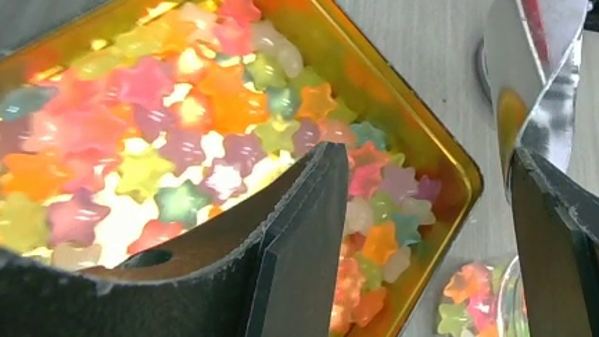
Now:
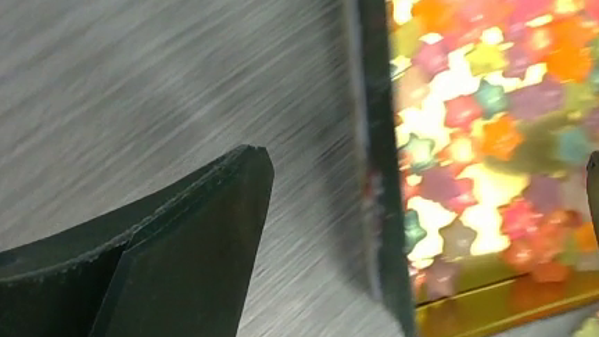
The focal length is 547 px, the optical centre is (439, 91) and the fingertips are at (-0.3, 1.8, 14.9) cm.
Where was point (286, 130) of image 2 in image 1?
out of view
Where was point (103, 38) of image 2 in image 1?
out of view
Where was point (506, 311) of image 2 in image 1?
out of view
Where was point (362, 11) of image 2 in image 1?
out of view
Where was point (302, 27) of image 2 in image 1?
out of view
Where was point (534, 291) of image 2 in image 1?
[368, 334]
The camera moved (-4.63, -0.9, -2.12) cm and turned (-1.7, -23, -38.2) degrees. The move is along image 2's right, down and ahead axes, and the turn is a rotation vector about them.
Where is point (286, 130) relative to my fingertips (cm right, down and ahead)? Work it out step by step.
Match in image 1: out of view, so can't triangulate
Depth by eye ≈ 24.0 cm
Right of the camera = (x − centre x) × depth ÷ focal length = (286 − 439) × 24.0 ÷ 547 = -6.7 cm
Down from the camera = (y − centre y) × depth ÷ focal length = (130 − 91) × 24.0 ÷ 547 = 1.7 cm
Offset = (right, down, depth) − fingertips = (-6.7, 1.7, 24.0) − (-0.3, 1.8, 14.9) = (-6.4, -0.1, 9.1) cm
If I closed now, would that point be between the fingertips? no
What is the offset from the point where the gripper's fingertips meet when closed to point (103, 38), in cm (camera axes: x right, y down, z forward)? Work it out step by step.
Match in image 1: out of view, so can't triangulate
Depth by eye ≈ 20.9 cm
Right of the camera ≈ -13.0 cm
Down from the camera ≈ -2.1 cm
Offset = (right, down, depth) − fingertips = (-13.0, -2.1, 20.9) − (-0.3, 1.8, 14.9) = (-12.7, -3.9, 6.0) cm
If I closed now, would that point be between the fingertips? no
